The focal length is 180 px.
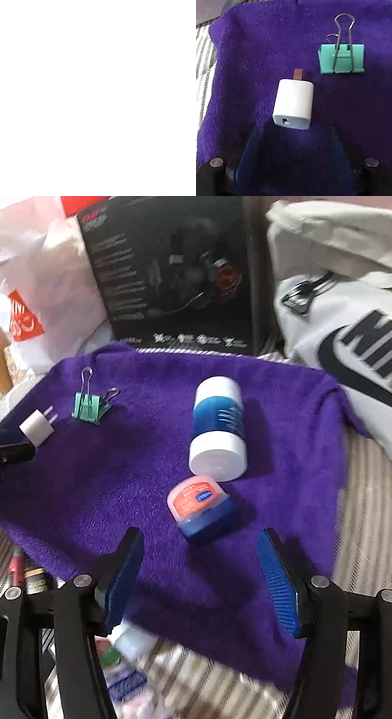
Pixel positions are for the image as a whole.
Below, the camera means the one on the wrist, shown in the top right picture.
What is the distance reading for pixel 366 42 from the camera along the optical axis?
0.591 feet

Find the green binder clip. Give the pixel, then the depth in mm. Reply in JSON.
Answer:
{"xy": [341, 57], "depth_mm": 155}

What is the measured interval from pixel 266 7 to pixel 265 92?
3.40 inches

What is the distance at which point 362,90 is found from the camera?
0.154 meters

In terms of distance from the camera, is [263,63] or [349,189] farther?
[263,63]

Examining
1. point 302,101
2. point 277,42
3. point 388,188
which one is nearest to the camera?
point 388,188

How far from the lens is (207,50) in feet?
0.607

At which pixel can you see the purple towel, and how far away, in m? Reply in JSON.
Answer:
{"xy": [384, 113], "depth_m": 0.144}

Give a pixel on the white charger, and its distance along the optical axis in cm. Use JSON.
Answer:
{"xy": [293, 104], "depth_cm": 12.1}

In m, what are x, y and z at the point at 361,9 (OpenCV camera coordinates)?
(0.078, -0.098, 0.175)

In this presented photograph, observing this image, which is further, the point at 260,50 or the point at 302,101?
the point at 260,50

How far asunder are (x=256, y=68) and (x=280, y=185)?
0.102 metres

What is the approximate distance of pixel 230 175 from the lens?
0.070 metres

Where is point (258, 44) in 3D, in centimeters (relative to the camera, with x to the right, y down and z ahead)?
(-3.5, -5.2, 16.7)

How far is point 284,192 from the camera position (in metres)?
0.118

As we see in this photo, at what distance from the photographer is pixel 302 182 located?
0.122 metres

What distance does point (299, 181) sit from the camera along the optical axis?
0.399 feet

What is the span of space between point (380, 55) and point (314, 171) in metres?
0.135

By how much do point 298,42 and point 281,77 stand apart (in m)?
0.043

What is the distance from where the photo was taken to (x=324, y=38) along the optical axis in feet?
0.585
